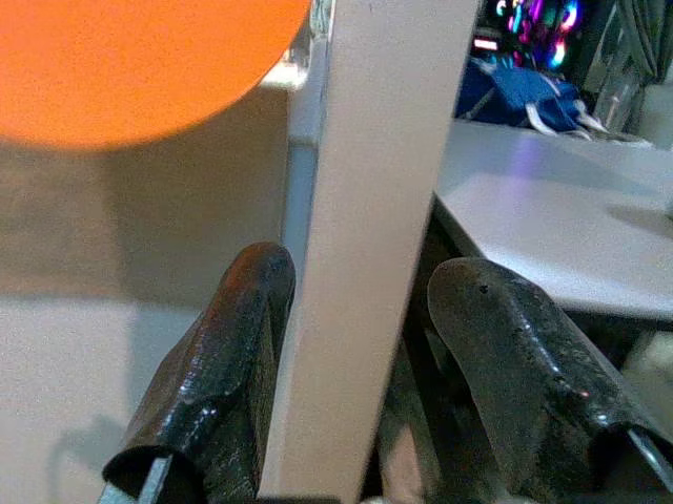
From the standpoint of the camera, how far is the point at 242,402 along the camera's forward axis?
6.0cm

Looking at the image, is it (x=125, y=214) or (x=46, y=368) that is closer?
(x=125, y=214)

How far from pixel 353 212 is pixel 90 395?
37.6 centimetres

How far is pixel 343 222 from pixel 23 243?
0.29 m

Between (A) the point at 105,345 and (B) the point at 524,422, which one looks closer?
(B) the point at 524,422

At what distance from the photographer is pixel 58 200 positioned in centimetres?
36.3

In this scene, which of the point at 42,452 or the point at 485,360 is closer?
the point at 485,360

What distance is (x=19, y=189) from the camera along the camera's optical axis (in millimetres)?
359

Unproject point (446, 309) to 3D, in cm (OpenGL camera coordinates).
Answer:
(2.5, -1.4, -9.6)

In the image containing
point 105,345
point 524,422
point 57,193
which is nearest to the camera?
point 524,422

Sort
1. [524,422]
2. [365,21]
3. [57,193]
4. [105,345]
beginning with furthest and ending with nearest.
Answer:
[105,345], [57,193], [365,21], [524,422]

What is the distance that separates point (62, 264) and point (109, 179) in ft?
0.35

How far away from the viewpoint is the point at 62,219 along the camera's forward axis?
37.3 centimetres

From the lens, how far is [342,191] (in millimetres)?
354

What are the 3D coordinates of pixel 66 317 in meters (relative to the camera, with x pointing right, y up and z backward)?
(-0.273, -0.072, -0.431)

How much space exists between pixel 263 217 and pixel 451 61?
0.19m

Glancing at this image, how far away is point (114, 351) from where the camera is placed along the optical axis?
0.45 metres

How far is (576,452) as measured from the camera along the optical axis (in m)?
0.06

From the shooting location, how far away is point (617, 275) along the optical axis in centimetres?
28.9

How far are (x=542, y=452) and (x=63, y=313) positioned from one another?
47.7cm

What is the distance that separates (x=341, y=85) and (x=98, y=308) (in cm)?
32.0

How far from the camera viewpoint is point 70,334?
1.450 ft

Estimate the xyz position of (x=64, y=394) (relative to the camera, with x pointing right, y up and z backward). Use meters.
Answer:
(-0.310, -0.169, -0.485)
